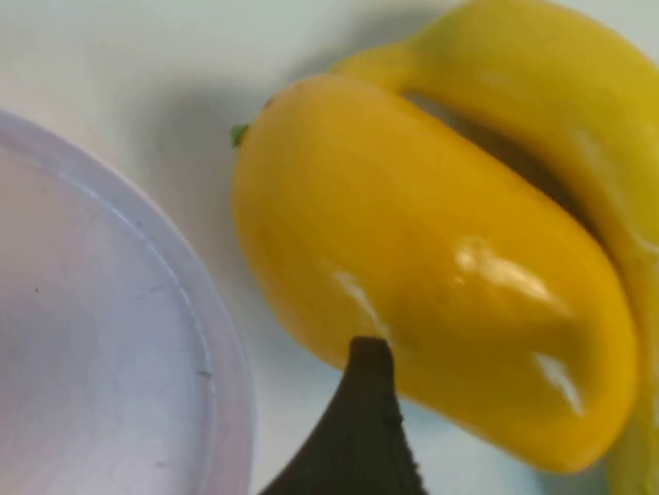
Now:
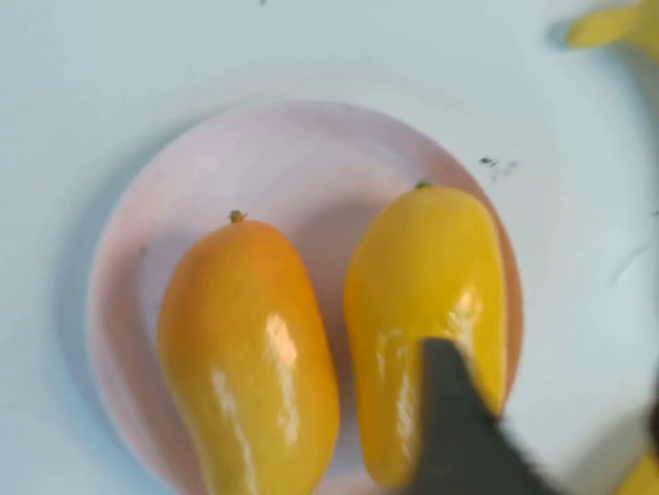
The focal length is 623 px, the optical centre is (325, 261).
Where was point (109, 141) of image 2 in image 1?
out of view
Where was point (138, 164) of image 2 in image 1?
out of view
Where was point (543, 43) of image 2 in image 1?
out of view
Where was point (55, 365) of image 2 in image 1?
out of view
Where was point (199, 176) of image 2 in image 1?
out of view
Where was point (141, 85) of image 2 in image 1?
out of view
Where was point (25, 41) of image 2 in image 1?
out of view
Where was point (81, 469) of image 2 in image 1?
out of view
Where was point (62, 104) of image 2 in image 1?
out of view
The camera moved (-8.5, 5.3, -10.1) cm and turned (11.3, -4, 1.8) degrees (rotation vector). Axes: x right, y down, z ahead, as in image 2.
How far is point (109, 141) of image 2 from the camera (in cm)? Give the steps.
Same point in image 1: out of view, so can't triangulate
Estimated depth ≈ 28.2 cm
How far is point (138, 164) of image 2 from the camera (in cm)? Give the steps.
Same point in image 1: out of view, so can't triangulate
Estimated depth ≈ 28.0 cm
